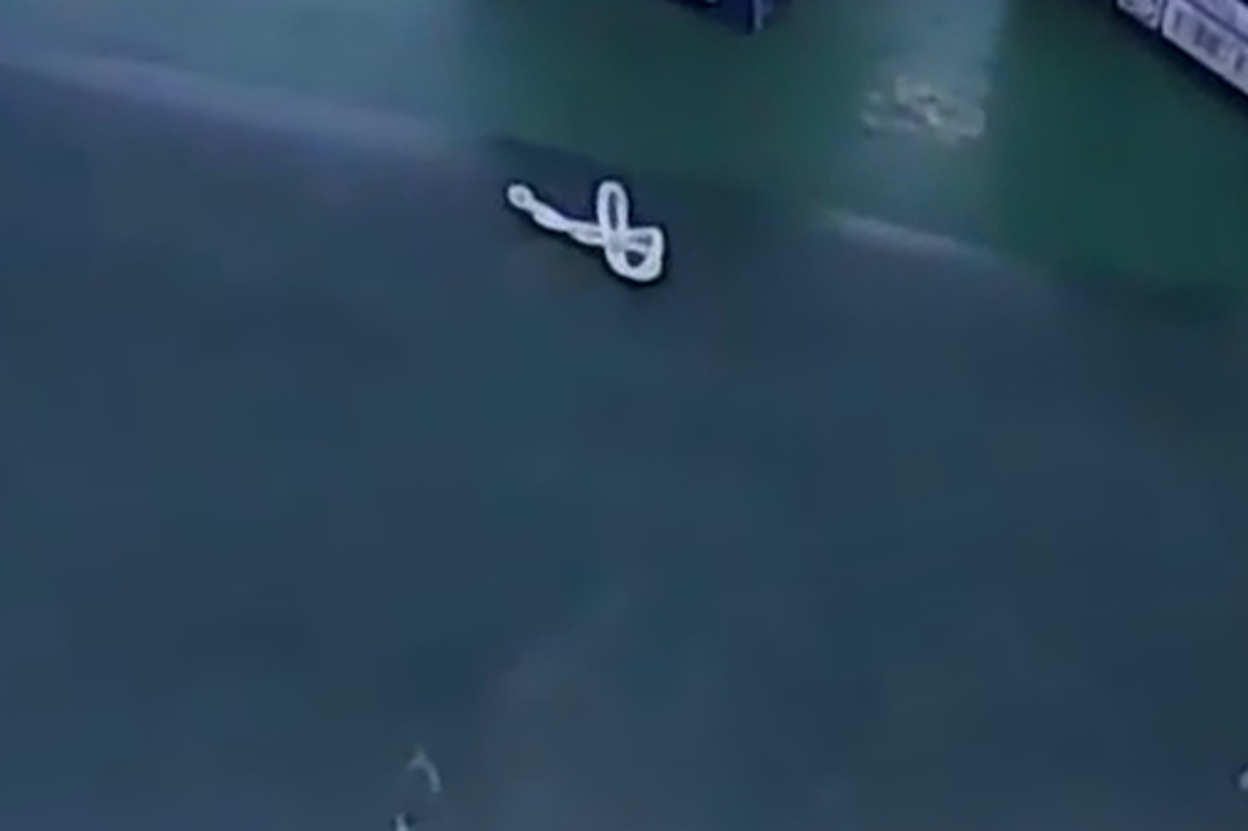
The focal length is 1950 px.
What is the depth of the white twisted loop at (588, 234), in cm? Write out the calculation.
Endpoints: (512, 184), (664, 276)
Physical size ~ 3.6 cm
Size in pixels = sqrt((664 - 512)**2 + (276 - 184)**2) = 178 px
Depth = focal length * physical size / size in pixels = 1950 * 3.6 / 178 = 39.4 cm
